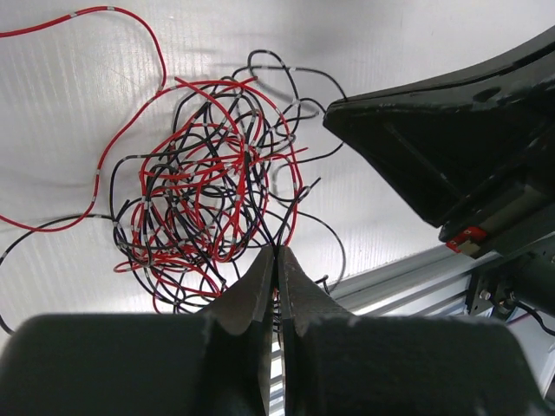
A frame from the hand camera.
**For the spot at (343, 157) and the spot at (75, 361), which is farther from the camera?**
the spot at (343, 157)

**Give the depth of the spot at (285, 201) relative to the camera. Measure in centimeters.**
about 24.1 centimetres

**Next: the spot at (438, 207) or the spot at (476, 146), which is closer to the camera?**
the spot at (476, 146)

